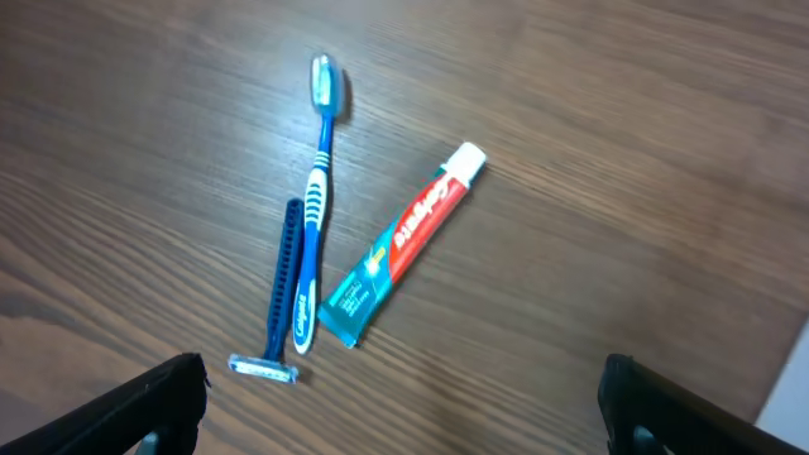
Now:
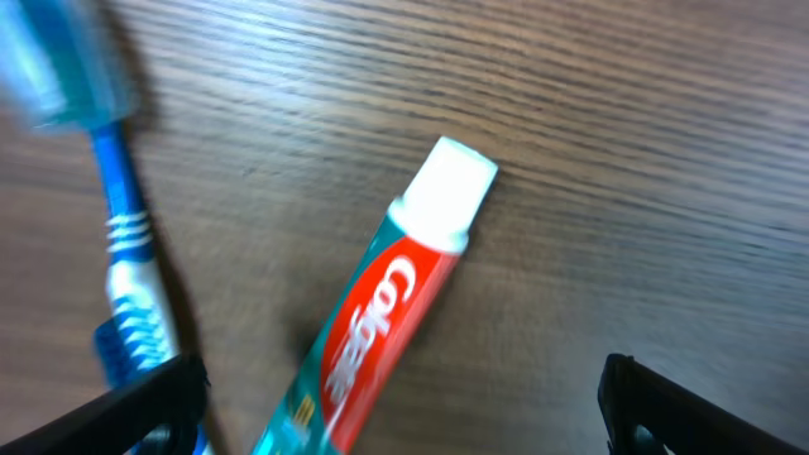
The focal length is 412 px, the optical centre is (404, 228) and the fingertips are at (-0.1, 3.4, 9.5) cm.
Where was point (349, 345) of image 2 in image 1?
[412, 218]
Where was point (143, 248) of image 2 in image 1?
[326, 167]
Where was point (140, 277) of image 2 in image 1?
[322, 178]
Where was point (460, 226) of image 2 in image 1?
[468, 178]
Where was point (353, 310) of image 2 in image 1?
[417, 203]
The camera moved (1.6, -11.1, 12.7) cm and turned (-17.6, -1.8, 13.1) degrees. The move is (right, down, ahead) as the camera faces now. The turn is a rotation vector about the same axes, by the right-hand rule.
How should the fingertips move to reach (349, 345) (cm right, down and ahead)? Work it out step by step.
Same point in image 1: (412, 218)
Lens distortion: small
Without the rotation = (412, 218) rotated by (17.6, 1.8, -13.1) degrees = (408, 84)
Parallax in y = 84 − 345 = -261 px
Pixels from centre = 84 − 228 = -144 px
Depth = (focal length × move down − pixels from centre × move ahead) / parallax = (412 × (-11.1) − (-144) × 12.7) / (-261) = (-4573.2 − (-1828.8)) / (-261) = -2744.4 / (-261) = 10.5 cm
Right of the camera = (x − centre x) × depth / focal length = (349 − 404) × 10.5 / 412 = -1.4 cm
Down from the camera = (y − centre y) × depth / focal length = (345 − 228) × 10.5 / 412 = 3.0 cm
From the fingertips = (right, down, depth) − fingertips = (-1.4, 3.0, 10.5) − (-0.1, 3.4, 9.5) = (-1.3, -0.4, 1.0) cm
Between the fingers? maybe
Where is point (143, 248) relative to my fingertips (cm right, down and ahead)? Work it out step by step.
Same point in image 1: (326, 167)
Lens distortion: small
Without the rotation = (326, 167) rotated by (17.6, 1.8, -13.1) degrees = (305, 49)
Parallax in y = 49 − 248 = -199 px
Pixels from centre = 49 − 228 = -179 px
Depth = (focal length × move down − pixels from centre × move ahead) / parallax = (412 × (-11.1) − (-179) × 12.7) / (-199) = (-4573.2 − (-2273.3)) / (-199) = -2299.9 / (-199) = 11.6 cm
Right of the camera = (x − centre x) × depth / focal length = (143 − 404) × 11.6 / 412 = -7.3 cm
Down from the camera = (y − centre y) × depth / focal length = (248 − 228) × 11.6 / 412 = 0.6 cm
From the fingertips = (right, down, depth) − fingertips = (-7.3, 0.6, 11.6) − (-0.1, 3.4, 9.5) = (-7.2, -2.8, 2.1) cm
Between the fingers? no
